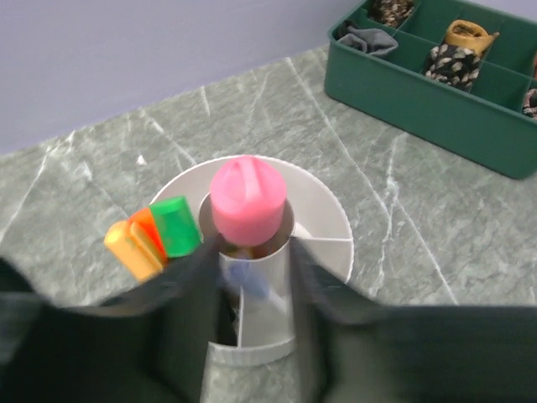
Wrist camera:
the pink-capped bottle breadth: 4.0 cm
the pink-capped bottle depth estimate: 16.9 cm
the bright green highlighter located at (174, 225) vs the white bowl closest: The bright green highlighter
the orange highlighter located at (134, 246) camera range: 18.9 cm
